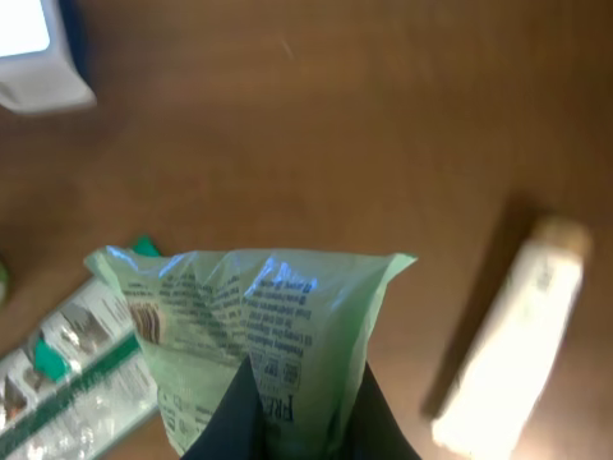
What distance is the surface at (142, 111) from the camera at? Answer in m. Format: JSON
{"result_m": 0.414}
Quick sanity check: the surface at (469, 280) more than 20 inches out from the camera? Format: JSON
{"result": false}
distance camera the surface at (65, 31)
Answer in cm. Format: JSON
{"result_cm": 36.8}
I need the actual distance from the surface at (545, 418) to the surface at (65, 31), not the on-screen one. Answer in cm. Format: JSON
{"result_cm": 56.1}
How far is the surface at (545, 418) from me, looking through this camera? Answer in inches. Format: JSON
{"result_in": 14.9}
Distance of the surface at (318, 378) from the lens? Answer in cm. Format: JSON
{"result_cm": 7.2}
